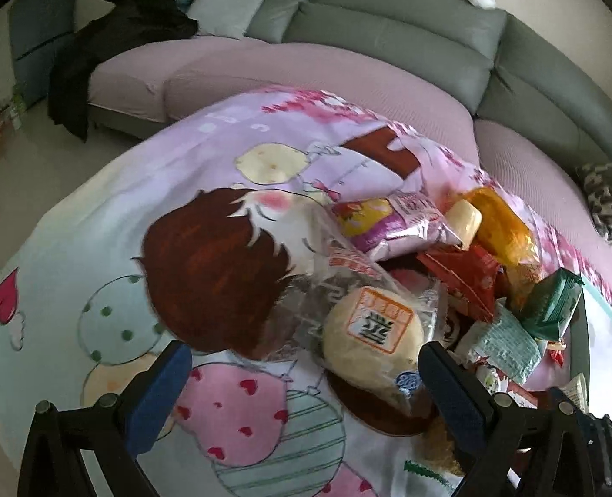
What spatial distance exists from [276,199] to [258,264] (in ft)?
0.200

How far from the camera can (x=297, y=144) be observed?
0.847 ft

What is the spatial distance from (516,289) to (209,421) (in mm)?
243

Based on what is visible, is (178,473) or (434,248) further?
(434,248)

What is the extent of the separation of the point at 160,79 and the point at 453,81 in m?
0.918

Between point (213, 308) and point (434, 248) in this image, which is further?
point (434, 248)

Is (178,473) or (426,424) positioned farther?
(426,424)

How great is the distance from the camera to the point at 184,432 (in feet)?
0.345

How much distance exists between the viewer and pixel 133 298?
0.453 ft

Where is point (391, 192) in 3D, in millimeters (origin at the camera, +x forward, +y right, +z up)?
(236, 79, 53)

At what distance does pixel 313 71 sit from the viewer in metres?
0.501

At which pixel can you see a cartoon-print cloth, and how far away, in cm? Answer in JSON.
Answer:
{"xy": [101, 246], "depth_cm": 15.4}

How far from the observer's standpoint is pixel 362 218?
0.589 ft

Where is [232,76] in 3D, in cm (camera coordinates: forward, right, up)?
(49.2, -16.1, 38.6)

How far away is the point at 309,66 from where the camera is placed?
1.725ft

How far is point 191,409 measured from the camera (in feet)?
0.371

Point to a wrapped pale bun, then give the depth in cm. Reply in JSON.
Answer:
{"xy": [372, 338], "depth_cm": 12.1}

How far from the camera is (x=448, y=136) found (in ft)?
1.395

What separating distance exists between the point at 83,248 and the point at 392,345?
218 millimetres
